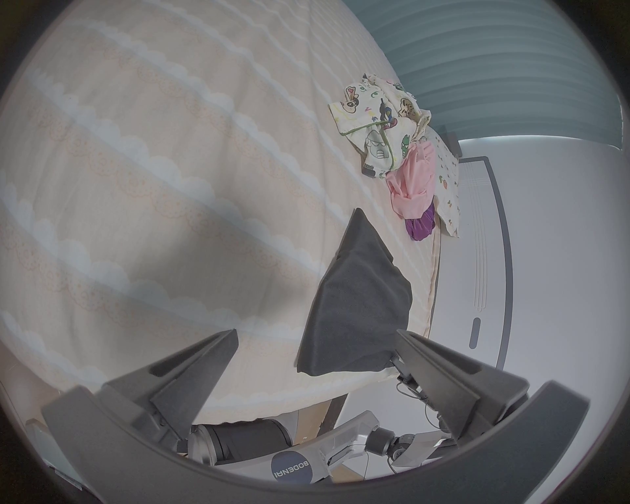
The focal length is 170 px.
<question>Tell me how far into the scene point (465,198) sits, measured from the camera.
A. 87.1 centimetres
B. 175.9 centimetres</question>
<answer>A. 87.1 centimetres</answer>
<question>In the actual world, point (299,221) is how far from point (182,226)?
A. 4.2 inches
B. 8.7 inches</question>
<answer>A. 4.2 inches</answer>
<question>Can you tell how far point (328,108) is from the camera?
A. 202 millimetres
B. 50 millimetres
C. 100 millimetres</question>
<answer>A. 202 millimetres</answer>
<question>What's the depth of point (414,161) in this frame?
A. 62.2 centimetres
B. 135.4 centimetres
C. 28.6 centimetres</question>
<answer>C. 28.6 centimetres</answer>
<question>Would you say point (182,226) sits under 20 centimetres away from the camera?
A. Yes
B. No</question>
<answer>A. Yes</answer>
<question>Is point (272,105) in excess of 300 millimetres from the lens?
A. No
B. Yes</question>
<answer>A. No</answer>
